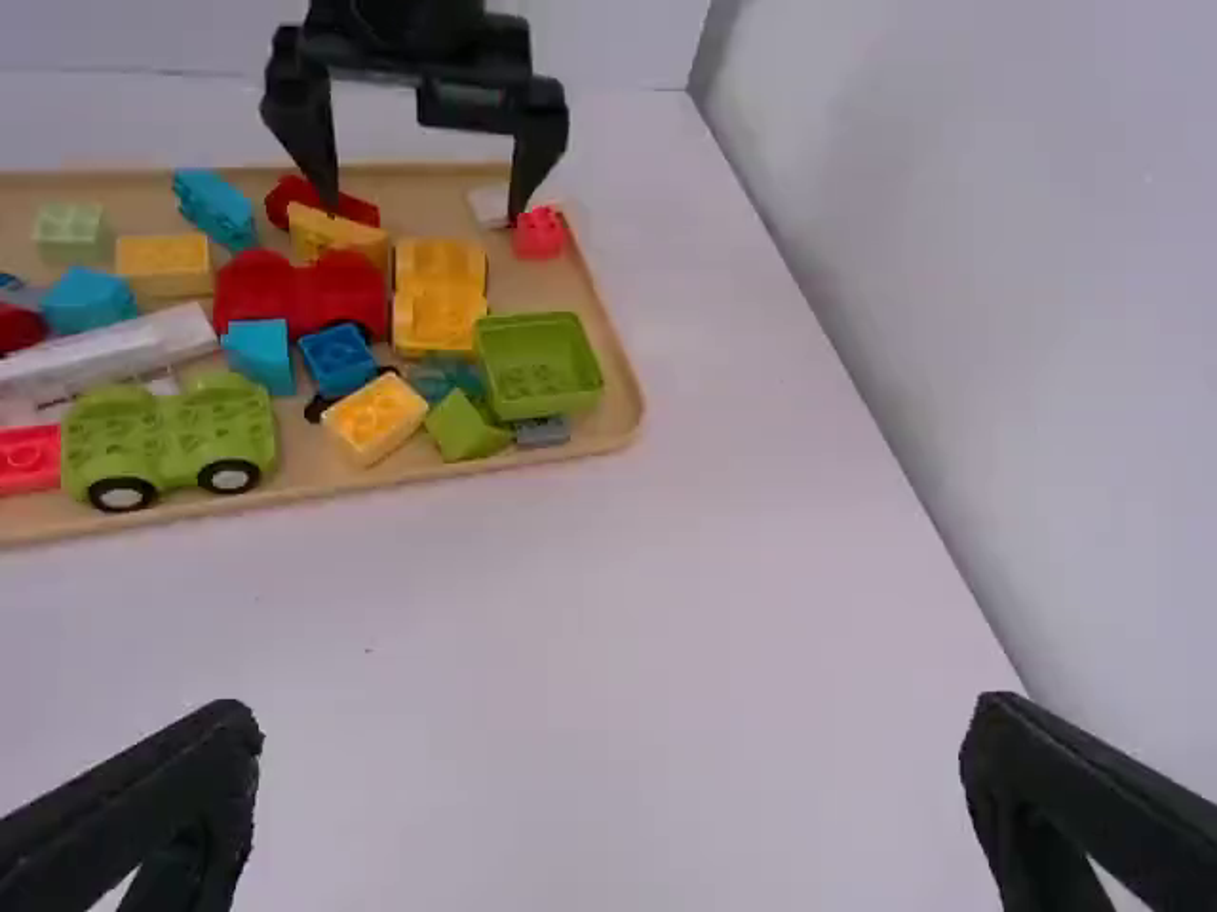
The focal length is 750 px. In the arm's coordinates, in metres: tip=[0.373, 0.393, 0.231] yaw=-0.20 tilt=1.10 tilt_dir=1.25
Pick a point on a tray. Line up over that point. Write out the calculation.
Tray: pixel (628, 403)
Going straight down, the gripper lands: below the picture
Error right in the picture ≈ 0.065 m
Error up in the picture ≈ 0.285 m
Picture right, in the arm's axes = (cos(yaw), sin(yaw)) = (cos(-0.20), sin(-0.20)) = (0.980, -0.199)
Picture up, in the arm's axes = (-sin(yaw), cos(yaw)) = (0.199, 0.980)
Move = error right · picture right + error up · picture up = 0.065 · (0.980, -0.199) + 0.285 · (0.199, 0.980) = (0.120, 0.266) m
Goal = tip + move = (0.373, 0.393) + (0.120, 0.266) = (0.493, 0.659) m
Distance to move = √(0.120² + 0.266²) = 0.292 m
Lined up already (within 0.02 m)? 0.292 ≥ 0.02, so no
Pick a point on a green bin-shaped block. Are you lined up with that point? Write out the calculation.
Green bin-shaped block: pixel (539, 365)
Going straight down, the gripper lands: below the picture
Error right in the picture ≈ 0.004 m
Error up in the picture ≈ 0.280 m
Picture right, in the arm's axes = (cos(yaw), sin(yaw)) = (cos(-0.20), sin(-0.20)) = (0.980, -0.199)
Picture up, in the arm's axes = (-sin(yaw), cos(yaw)) = (0.199, 0.980)
Move = error right · picture right + error up · picture up = 0.004 · (0.980, -0.199) + 0.280 · (0.199, 0.980) = (0.060, 0.274) m
Goal = tip + move = (0.373, 0.393) + (0.060, 0.274) = (0.433, 0.667) m
Distance to move = √(0.060² + 0.274²) = 0.280 m
Lined up (within 0.02 m)? 0.280 ≥ 0.02, so no
